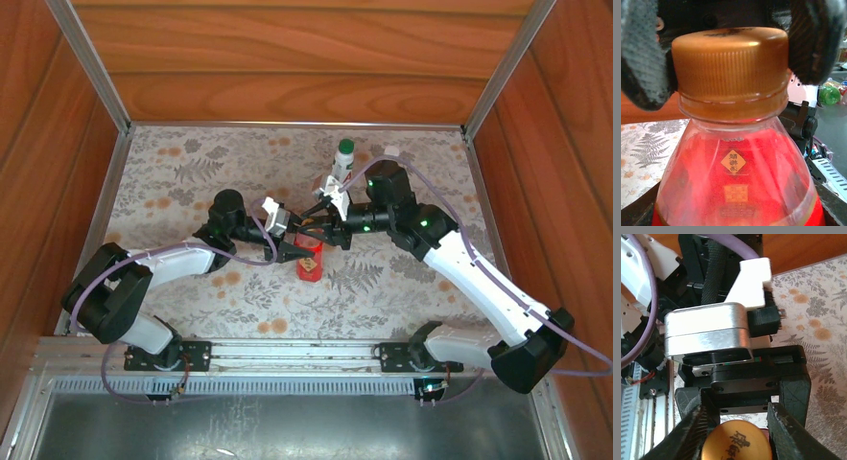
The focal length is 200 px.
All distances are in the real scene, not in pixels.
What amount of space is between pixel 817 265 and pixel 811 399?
1.621ft

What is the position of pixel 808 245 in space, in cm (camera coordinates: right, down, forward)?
(26.5, -36.2, 69.4)

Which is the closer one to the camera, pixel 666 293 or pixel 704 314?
pixel 704 314

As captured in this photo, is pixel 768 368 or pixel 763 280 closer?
pixel 763 280

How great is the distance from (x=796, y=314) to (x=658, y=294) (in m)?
0.423

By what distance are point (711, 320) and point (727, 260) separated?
0.082 m

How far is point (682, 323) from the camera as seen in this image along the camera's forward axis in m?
0.093

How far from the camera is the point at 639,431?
16.02 inches

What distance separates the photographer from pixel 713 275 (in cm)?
15.9

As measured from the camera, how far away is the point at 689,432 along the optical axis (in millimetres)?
66

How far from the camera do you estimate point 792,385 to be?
128 millimetres

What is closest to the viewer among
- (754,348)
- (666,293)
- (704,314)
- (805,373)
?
(704,314)

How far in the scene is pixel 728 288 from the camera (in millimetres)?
173

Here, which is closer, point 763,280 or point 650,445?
point 763,280

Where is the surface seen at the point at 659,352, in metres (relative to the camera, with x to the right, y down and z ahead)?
(-0.181, 0.012, 0.471)

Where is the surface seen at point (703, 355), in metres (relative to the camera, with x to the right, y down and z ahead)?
(-0.014, 0.004, 0.094)

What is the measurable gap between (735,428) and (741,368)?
0.201 feet

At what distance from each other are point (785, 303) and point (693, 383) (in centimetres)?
49.2

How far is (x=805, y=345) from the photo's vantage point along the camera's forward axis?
47.3 centimetres

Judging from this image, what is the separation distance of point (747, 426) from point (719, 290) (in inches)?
4.89

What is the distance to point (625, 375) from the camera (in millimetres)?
510

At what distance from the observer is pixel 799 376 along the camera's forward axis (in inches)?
5.12

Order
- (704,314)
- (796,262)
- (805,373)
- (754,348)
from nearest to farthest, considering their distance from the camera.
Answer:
1. (704,314)
2. (805,373)
3. (754,348)
4. (796,262)
